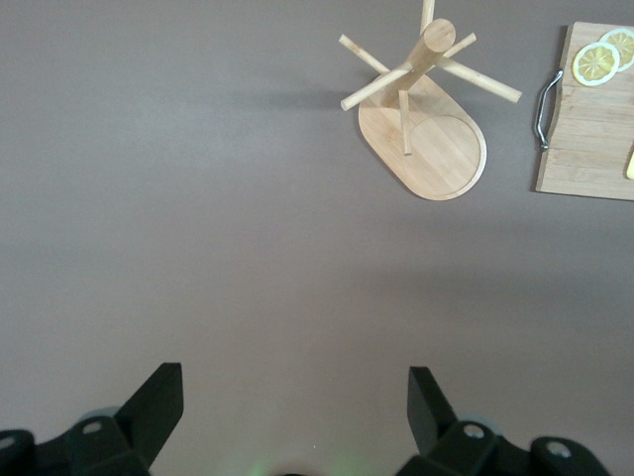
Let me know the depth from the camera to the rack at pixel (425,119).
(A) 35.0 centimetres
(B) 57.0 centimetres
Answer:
(B)
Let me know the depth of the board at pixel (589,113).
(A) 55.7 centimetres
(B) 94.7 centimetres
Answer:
(A)
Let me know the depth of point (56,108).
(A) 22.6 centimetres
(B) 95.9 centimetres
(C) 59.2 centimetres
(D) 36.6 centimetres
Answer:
(C)
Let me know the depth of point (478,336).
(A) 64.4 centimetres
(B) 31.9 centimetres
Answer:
(A)
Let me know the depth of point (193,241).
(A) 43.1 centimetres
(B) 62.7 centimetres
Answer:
(B)
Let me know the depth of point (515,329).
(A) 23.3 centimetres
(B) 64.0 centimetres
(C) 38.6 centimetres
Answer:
(B)
